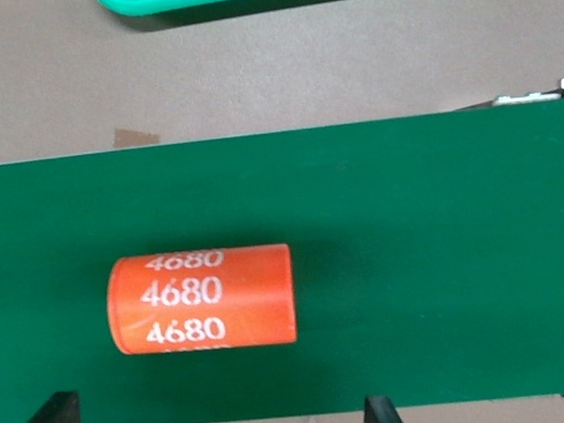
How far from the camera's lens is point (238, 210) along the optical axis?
0.239m

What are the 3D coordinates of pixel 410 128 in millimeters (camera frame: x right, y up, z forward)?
(61, 39, 235)

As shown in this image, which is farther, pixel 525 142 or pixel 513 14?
pixel 513 14

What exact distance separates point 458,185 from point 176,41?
18.5 centimetres

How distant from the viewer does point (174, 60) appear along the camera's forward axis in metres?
0.299

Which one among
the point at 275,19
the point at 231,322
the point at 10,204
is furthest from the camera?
the point at 275,19

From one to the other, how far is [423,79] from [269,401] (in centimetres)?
20.8

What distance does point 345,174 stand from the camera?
0.237 metres

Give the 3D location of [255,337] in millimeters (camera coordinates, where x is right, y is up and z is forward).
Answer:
(-10, -45, 173)

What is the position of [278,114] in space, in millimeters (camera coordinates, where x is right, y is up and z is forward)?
(-3, 60, 303)

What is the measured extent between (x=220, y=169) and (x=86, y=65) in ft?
0.432

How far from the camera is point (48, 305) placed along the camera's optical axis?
243 millimetres

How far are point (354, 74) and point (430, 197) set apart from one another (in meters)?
0.102

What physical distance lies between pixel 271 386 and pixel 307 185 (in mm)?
106

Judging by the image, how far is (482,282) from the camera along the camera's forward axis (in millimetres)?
245

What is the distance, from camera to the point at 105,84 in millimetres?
300

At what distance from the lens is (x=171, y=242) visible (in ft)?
0.789

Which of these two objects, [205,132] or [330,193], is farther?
[205,132]

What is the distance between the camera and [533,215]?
241mm

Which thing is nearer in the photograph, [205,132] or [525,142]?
[525,142]

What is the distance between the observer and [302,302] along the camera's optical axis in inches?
9.63

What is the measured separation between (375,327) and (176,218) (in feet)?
0.375

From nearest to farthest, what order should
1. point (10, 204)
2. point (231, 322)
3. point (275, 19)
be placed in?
point (231, 322)
point (10, 204)
point (275, 19)
